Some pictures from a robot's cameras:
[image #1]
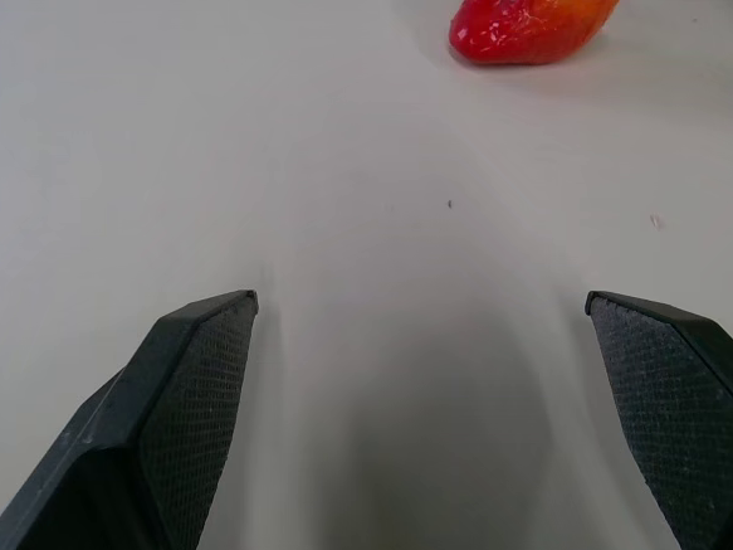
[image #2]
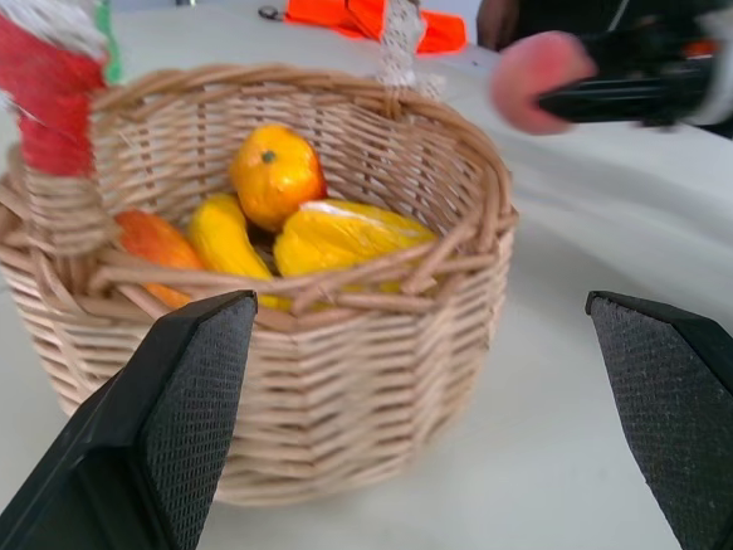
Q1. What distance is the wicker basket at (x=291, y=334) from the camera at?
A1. roughly 0.137 m

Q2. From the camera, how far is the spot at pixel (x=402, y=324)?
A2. roughly 0.150 m

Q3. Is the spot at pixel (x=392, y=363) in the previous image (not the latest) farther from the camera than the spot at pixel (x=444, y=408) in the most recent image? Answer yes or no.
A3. no

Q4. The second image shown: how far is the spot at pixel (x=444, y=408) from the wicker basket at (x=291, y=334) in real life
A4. roughly 0.088 m

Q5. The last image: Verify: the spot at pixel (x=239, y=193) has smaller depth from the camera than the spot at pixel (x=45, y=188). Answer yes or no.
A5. no

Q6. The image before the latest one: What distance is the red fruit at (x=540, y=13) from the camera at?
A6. roughly 0.179 m

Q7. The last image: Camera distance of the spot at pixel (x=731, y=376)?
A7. roughly 0.064 m

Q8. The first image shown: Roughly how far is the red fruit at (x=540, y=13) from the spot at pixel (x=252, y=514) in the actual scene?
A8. roughly 0.186 m

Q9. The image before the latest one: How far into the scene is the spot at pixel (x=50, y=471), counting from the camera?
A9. roughly 0.055 m

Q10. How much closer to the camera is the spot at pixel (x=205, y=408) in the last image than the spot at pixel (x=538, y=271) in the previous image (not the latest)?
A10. 0.047 m

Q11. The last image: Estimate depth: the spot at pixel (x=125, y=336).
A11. roughly 0.141 m

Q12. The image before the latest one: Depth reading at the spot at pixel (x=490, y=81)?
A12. roughly 0.187 m

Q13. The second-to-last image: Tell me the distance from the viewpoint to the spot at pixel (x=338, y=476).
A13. roughly 0.094 m

